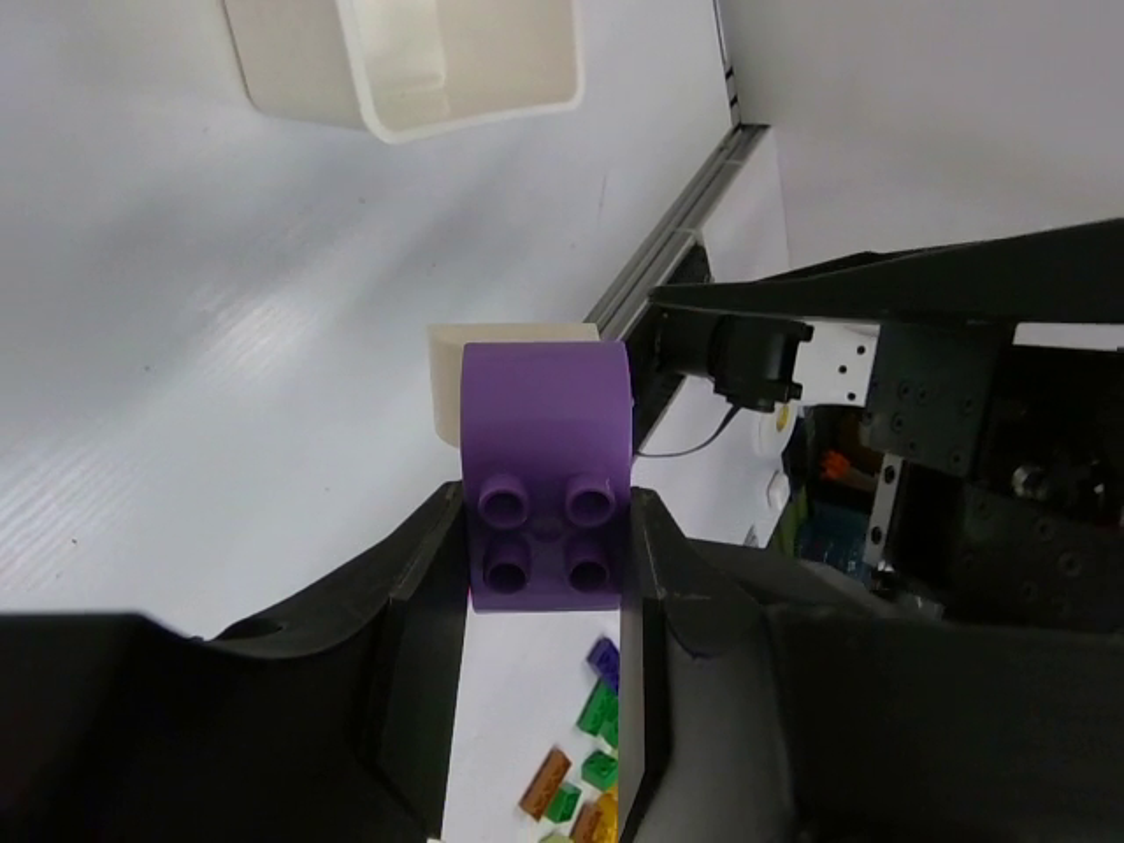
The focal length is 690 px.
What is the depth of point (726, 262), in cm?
73.2
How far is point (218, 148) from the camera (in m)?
0.304
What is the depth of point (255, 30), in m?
0.283
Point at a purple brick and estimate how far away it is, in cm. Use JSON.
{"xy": [545, 404], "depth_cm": 12.6}
